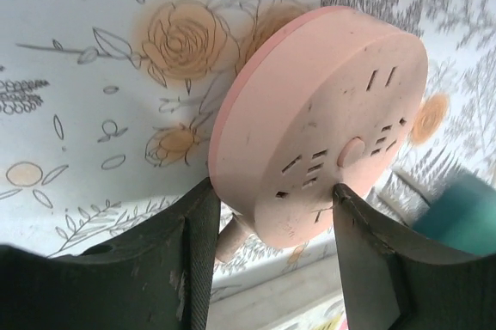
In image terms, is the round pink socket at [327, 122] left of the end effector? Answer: no
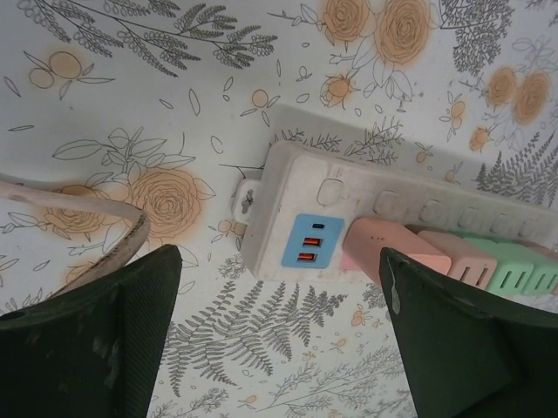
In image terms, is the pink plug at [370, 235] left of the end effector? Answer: no
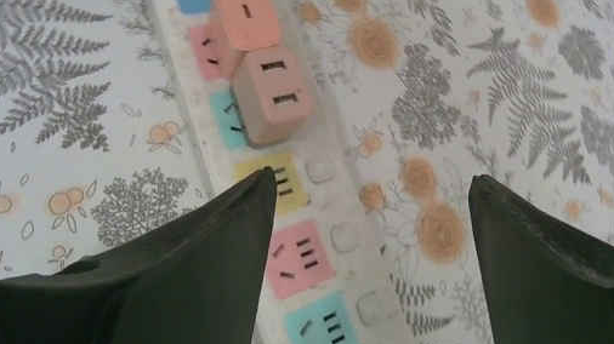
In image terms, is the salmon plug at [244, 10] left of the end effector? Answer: yes
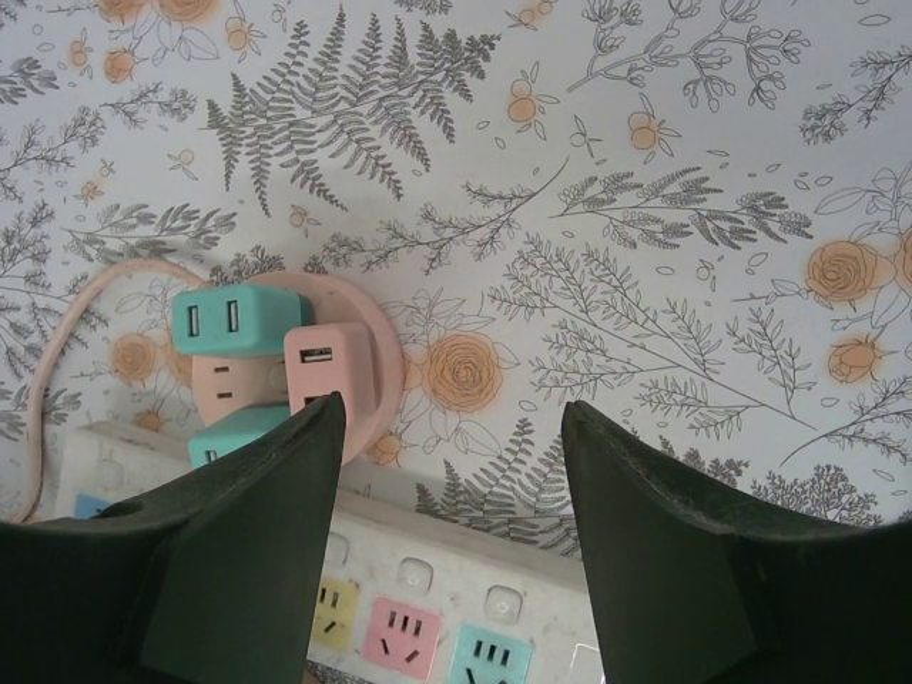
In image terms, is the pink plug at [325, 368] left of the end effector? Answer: yes
